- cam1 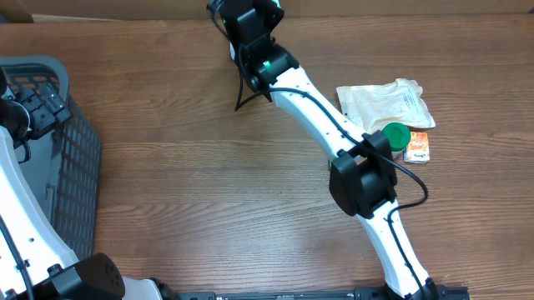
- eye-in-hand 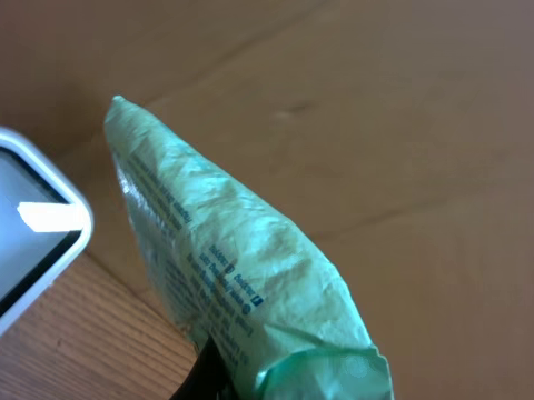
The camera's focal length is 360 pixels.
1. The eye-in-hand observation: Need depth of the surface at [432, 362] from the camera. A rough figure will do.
Looking through the camera, the surface at [432, 362] is about 35 centimeters away.
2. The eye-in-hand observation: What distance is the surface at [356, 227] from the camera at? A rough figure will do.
The camera is separated from the surface at [356, 227] by 26 centimeters.
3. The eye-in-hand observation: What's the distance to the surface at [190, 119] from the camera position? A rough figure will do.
The estimated depth of the surface at [190, 119] from the camera is 22 centimeters.
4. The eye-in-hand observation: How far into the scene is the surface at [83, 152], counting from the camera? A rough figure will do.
From where the picture was taken, the surface at [83, 152] is about 25 centimeters away.
